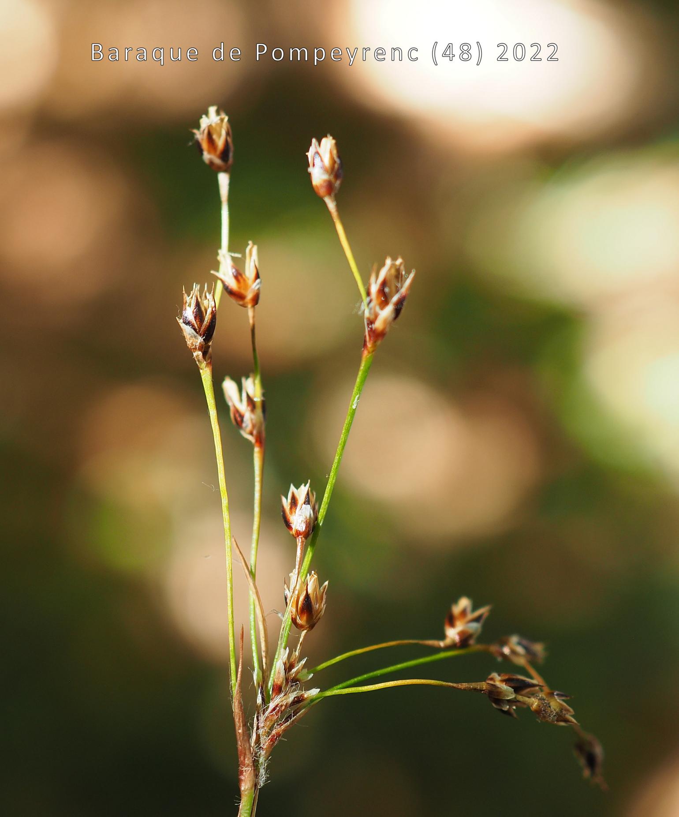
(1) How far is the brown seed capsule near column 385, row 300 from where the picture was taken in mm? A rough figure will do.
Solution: 39
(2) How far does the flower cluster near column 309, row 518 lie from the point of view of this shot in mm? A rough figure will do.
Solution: 40
